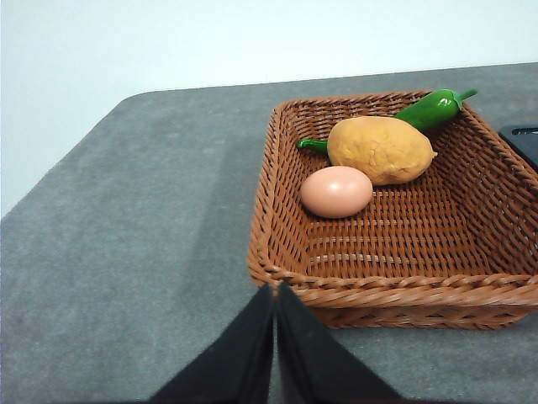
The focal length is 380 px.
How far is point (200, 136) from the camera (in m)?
0.526
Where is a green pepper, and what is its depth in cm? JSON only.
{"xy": [433, 108], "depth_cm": 36.4}
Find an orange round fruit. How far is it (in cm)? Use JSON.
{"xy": [380, 149], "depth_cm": 32.3}
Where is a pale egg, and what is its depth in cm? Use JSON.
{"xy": [336, 190], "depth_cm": 30.2}
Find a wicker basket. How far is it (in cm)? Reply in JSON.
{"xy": [395, 290], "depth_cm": 19.0}
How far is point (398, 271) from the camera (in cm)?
27.0
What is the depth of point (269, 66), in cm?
70.2
